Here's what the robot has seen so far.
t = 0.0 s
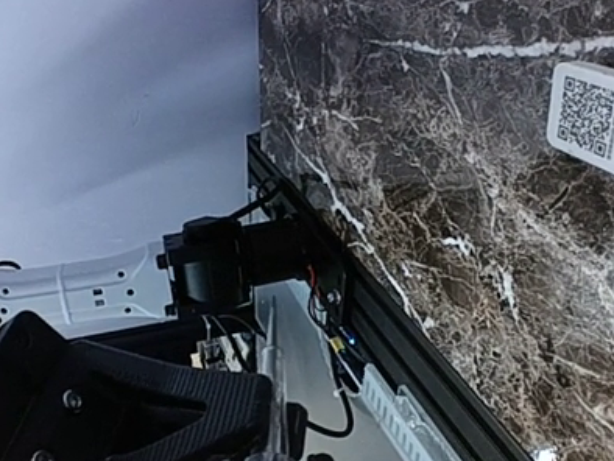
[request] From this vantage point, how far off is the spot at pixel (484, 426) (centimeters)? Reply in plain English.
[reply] Close to 31cm.
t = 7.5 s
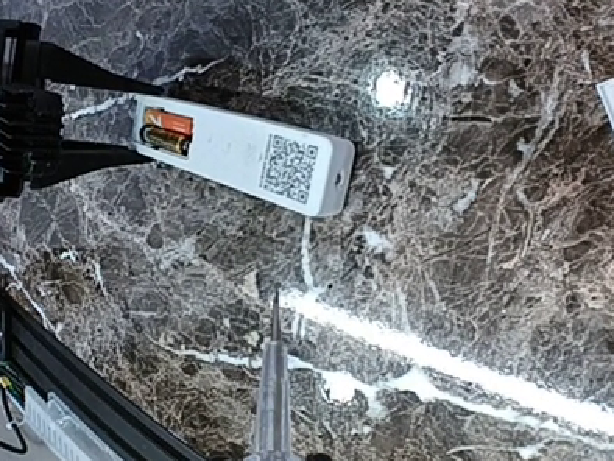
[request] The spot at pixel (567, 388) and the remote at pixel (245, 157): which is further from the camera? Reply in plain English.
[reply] The remote at pixel (245, 157) is further away.
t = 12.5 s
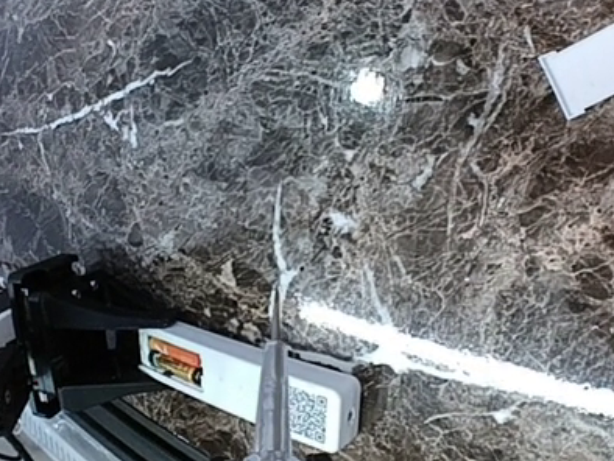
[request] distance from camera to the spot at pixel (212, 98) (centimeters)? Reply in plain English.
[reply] Approximately 29cm.
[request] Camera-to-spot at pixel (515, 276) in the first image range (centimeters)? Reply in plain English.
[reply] Around 27cm.
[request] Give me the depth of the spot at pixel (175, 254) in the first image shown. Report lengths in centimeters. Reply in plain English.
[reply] I'd estimate 46cm.
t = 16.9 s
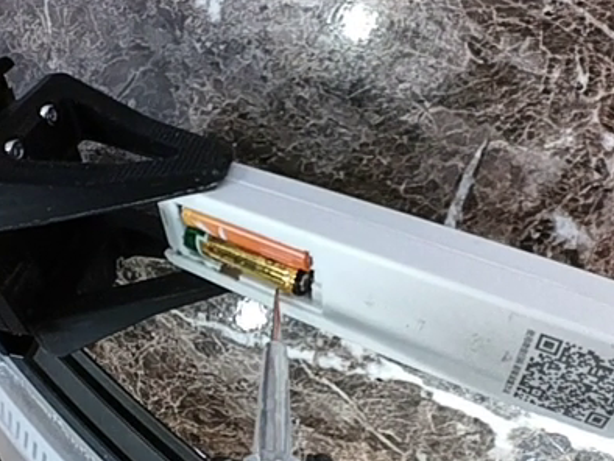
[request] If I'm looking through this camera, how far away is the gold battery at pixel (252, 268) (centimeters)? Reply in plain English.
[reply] That's 15cm.
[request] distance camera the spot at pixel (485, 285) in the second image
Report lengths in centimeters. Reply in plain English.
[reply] About 21cm.
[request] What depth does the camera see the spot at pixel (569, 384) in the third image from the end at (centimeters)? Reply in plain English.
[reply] I'd say 19cm.
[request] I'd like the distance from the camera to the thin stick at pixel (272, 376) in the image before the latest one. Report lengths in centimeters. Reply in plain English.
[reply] Depth: 12cm.
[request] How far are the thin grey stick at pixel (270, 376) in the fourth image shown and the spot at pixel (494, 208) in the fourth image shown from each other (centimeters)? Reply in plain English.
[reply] Around 9cm.
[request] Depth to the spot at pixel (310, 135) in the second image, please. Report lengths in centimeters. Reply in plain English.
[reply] It's roughly 23cm from the lens.
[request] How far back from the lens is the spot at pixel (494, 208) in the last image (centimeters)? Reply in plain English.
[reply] Its depth is about 17cm.
